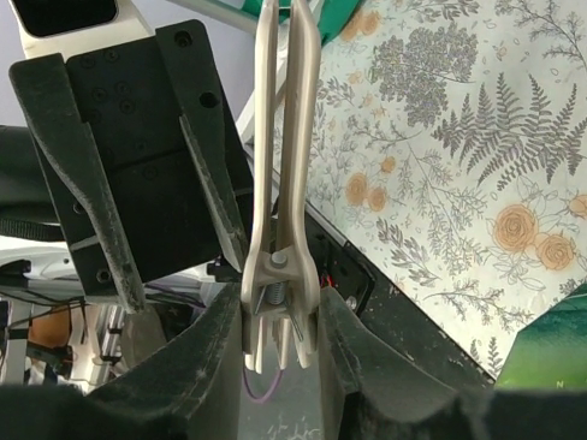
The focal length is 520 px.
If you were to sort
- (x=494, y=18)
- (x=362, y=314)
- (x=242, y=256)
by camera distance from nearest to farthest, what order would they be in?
(x=242, y=256) → (x=494, y=18) → (x=362, y=314)

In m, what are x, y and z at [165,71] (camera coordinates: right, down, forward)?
(-0.056, -0.064, 0.225)

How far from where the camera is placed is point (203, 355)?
9.0 centimetres

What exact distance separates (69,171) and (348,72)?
1.717 ft

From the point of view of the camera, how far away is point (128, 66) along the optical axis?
22.3 centimetres

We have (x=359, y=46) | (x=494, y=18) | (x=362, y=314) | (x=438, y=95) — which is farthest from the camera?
(x=359, y=46)

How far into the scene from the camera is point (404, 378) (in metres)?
0.079

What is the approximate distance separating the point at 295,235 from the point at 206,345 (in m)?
0.050

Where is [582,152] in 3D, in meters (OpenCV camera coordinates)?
(0.216, -0.051, 0.390)

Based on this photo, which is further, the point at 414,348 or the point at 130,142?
the point at 414,348

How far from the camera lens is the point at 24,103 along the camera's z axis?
7.81 inches

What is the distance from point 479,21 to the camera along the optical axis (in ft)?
1.611

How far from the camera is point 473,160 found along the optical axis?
47.4cm

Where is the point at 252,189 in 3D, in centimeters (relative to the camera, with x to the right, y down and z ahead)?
(-1.8, -1.3, 22.1)

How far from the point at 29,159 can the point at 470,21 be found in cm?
41.2

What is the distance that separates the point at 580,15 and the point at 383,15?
9.84 inches

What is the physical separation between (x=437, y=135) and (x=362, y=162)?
4.36 inches

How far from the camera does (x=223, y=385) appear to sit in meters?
0.094

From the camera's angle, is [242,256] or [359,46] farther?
[359,46]

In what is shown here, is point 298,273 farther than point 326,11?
No

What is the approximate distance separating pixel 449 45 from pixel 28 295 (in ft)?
2.206

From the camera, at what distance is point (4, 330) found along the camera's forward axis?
79.4 centimetres

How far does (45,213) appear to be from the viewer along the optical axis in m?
0.297
